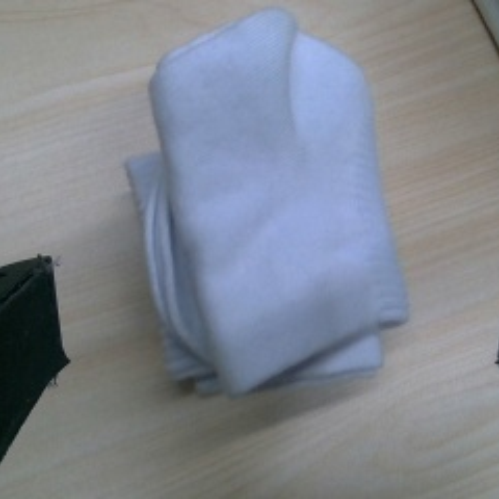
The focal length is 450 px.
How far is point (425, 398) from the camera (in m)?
0.156
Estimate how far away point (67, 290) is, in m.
0.152
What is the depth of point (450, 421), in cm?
15.6
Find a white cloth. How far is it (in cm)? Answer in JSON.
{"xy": [277, 285], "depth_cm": 11.9}
